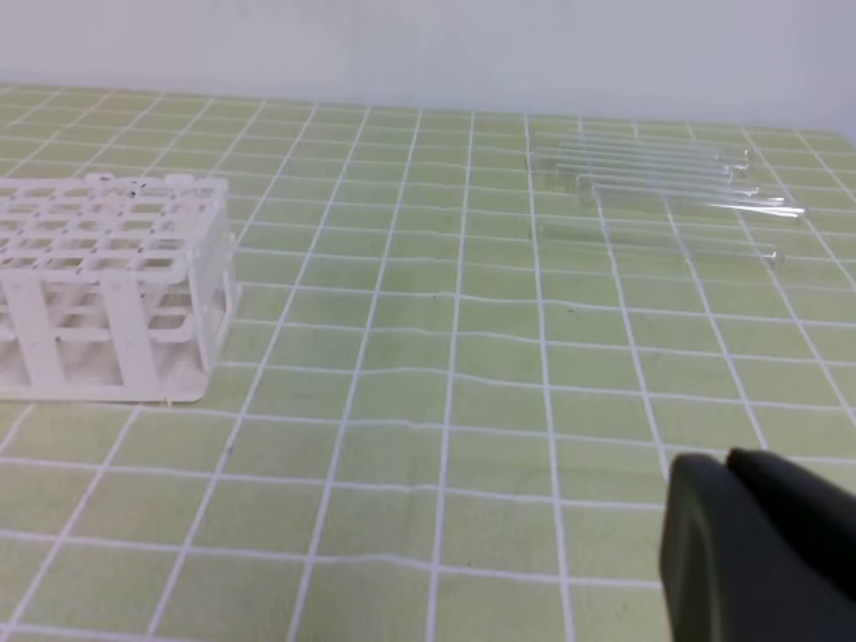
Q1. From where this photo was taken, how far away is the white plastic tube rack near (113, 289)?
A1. approximately 34.1 cm

